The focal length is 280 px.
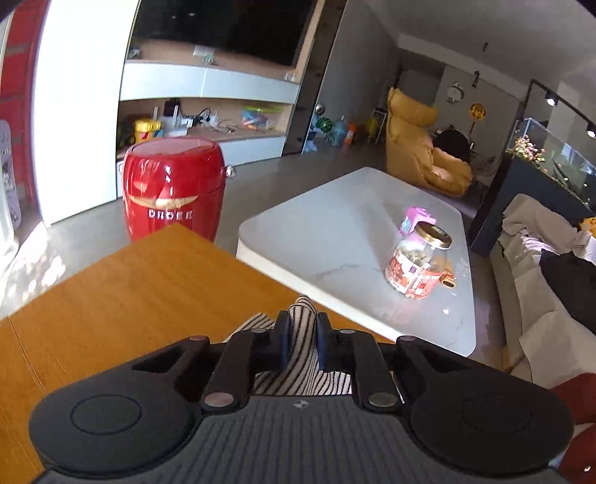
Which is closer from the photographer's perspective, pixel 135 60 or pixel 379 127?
pixel 135 60

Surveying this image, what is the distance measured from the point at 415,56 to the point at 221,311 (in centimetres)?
637.2

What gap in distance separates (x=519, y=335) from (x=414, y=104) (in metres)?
2.05

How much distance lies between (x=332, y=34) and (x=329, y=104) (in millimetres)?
1104

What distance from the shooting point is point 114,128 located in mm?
1051

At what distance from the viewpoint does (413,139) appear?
2.09 metres

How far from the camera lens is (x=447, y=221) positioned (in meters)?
1.08

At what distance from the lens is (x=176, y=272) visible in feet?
0.94

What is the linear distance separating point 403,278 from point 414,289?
0.03 m

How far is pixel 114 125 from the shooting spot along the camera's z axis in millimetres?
1041

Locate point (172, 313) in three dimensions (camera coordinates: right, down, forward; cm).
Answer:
(-12.1, 5.6, 24.0)

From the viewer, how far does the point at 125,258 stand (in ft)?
0.91

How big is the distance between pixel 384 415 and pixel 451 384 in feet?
0.07

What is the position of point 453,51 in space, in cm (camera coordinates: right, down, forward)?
(285.3, -379.9, 361.0)

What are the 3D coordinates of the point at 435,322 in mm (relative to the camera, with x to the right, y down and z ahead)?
(271, 138, 507)

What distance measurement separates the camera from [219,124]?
204.3 centimetres

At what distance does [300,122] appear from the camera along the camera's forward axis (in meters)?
2.58

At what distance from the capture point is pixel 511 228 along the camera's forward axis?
1.49 metres

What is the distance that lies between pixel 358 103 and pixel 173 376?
469.7 cm

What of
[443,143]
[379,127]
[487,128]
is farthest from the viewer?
[379,127]

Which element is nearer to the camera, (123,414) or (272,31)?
(123,414)

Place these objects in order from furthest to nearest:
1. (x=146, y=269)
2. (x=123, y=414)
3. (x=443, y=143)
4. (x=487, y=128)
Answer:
(x=487, y=128)
(x=443, y=143)
(x=146, y=269)
(x=123, y=414)

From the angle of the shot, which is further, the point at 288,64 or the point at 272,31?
the point at 288,64
